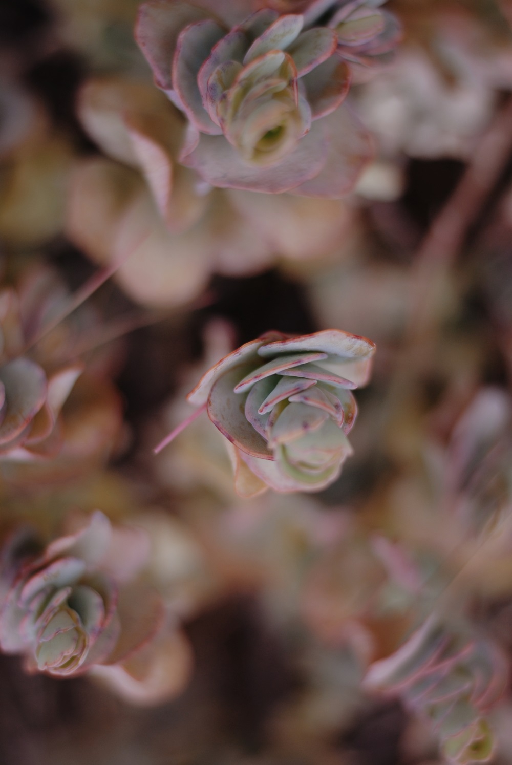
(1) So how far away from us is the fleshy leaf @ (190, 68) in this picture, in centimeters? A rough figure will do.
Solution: approximately 23 cm
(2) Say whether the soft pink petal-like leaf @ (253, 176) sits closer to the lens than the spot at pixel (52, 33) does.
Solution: yes
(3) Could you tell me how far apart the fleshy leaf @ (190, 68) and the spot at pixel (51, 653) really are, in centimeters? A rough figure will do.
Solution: approximately 14 cm
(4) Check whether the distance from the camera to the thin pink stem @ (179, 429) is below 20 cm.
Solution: no
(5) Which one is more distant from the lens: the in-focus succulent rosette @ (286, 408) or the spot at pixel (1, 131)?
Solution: the spot at pixel (1, 131)
